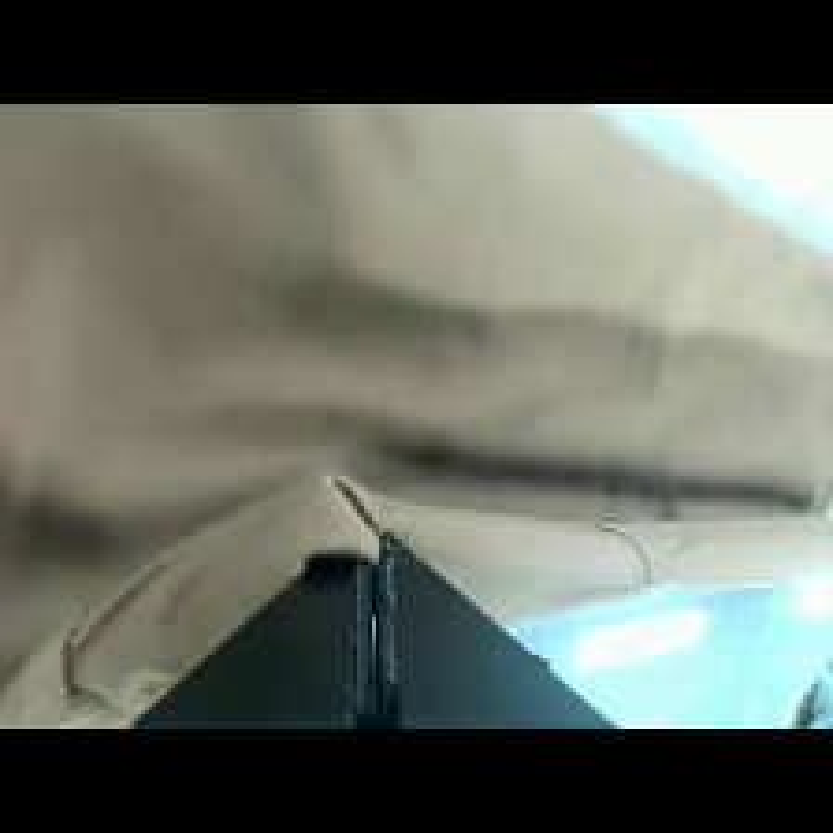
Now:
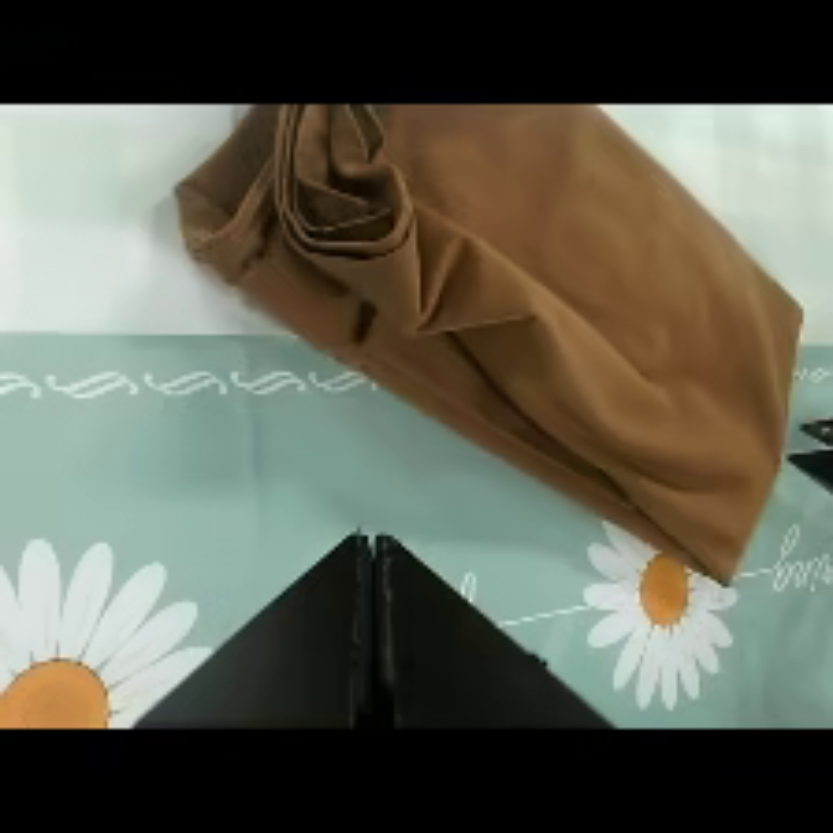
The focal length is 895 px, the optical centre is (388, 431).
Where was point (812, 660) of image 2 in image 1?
out of view
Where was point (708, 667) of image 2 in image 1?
out of view
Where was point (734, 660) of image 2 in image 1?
out of view
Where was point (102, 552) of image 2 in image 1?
out of view
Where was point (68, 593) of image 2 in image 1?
out of view
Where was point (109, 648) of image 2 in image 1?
out of view
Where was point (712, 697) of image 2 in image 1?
out of view
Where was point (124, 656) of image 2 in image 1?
out of view
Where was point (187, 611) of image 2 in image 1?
out of view
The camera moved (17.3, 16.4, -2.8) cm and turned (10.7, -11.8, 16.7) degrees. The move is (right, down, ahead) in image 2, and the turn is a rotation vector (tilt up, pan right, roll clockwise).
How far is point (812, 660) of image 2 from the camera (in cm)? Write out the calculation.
In image 1: out of view, so can't triangulate
Depth ≈ 53.4 cm
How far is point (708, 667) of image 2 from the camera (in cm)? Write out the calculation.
In image 1: out of view, so can't triangulate
Depth ≈ 48.4 cm
